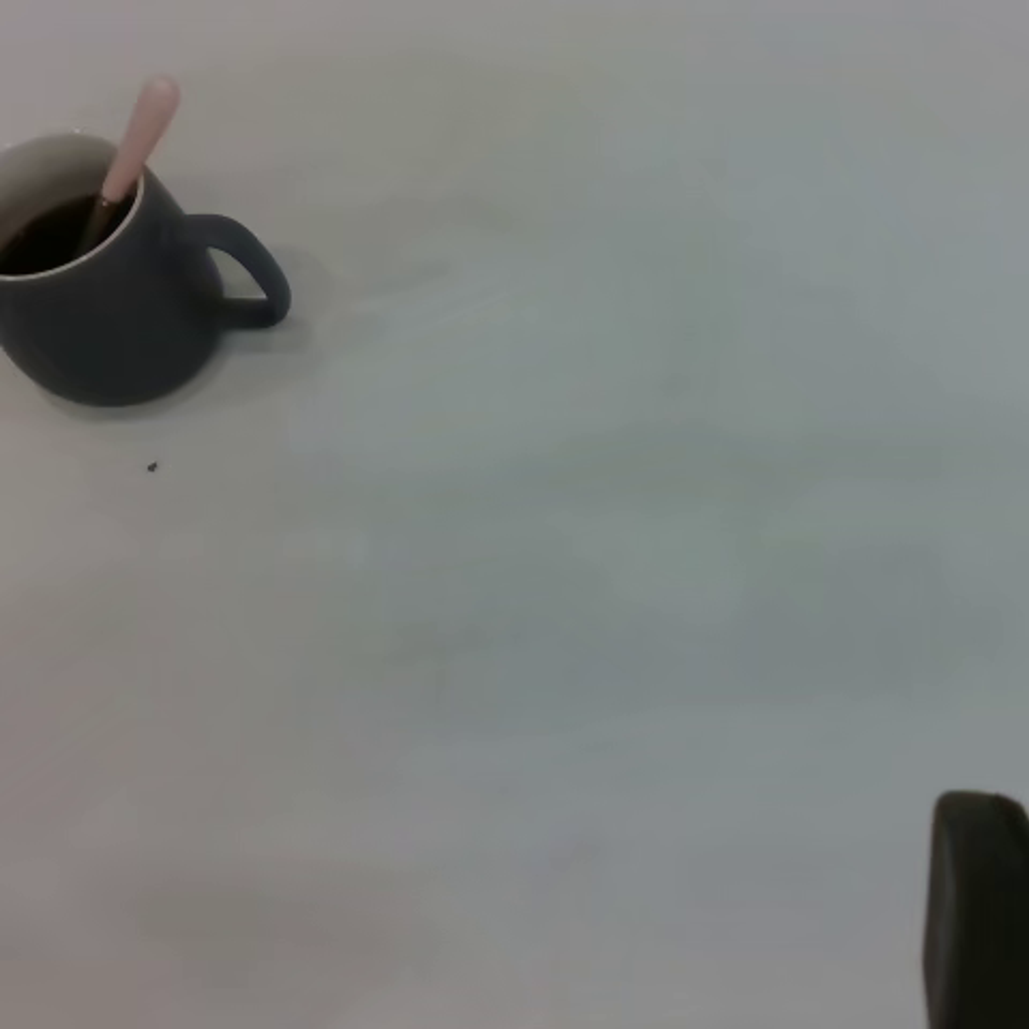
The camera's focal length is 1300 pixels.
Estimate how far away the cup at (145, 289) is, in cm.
57.9
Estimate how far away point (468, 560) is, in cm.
53.4
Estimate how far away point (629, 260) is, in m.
0.611
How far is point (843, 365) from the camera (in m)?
0.577
